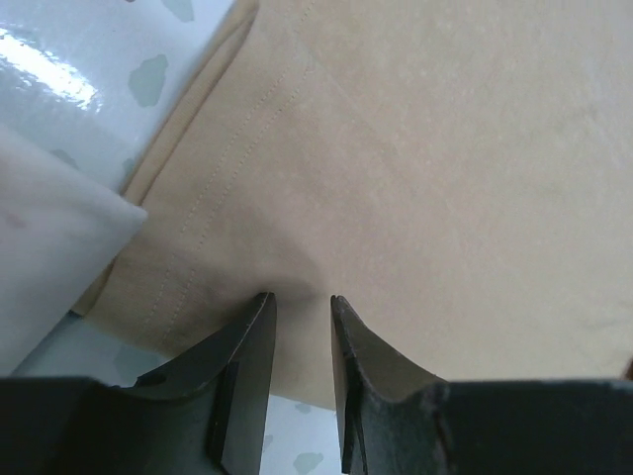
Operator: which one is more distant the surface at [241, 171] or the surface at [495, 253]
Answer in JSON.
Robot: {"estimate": "surface at [495, 253]"}
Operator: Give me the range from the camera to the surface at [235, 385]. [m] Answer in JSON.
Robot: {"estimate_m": 0.078}
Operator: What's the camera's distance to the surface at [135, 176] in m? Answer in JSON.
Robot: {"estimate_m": 0.122}
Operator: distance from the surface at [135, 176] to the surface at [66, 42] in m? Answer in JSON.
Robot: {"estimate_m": 0.040}
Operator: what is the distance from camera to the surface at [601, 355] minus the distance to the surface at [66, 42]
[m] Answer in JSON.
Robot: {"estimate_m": 0.204}
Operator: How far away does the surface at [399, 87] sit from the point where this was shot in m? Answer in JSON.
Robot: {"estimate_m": 0.167}
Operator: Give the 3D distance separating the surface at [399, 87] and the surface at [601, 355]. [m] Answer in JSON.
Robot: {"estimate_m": 0.291}
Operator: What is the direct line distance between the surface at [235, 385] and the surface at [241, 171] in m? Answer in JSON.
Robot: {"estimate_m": 0.082}
